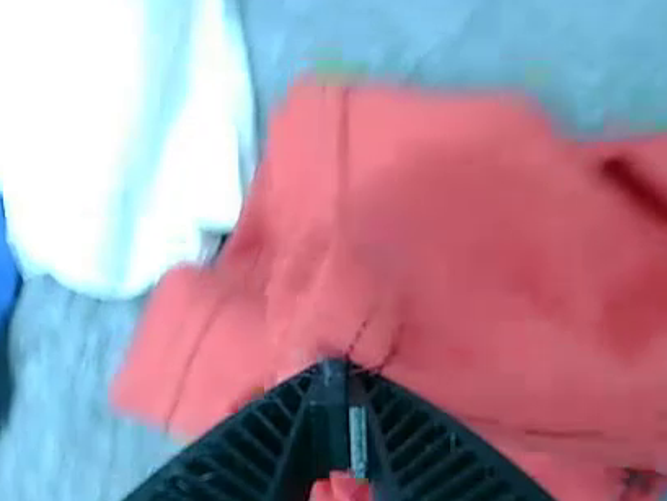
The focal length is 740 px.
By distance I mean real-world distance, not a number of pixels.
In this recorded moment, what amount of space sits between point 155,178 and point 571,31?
13.4cm

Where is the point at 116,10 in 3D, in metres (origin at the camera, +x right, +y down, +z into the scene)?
(-0.060, -0.067, 0.212)

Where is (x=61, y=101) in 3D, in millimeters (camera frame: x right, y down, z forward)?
(-77, -42, 218)

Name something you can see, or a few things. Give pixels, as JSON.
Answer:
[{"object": "red shirt", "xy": [558, 302]}]

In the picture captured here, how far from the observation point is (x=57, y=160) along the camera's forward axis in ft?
0.723

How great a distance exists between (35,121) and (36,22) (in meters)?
0.027

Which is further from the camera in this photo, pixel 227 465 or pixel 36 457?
pixel 36 457

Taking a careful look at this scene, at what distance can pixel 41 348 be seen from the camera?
24.2 centimetres

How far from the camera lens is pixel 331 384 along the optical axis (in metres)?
0.124

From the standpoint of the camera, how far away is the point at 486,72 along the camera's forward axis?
22.6 centimetres

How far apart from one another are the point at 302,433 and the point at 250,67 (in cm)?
14.6

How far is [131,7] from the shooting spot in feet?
0.696

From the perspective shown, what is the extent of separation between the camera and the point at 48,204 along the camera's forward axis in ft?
0.733

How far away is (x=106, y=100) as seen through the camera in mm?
217

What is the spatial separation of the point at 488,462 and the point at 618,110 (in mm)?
161

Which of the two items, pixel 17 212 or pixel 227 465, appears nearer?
pixel 227 465

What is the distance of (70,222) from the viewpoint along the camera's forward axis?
0.223m
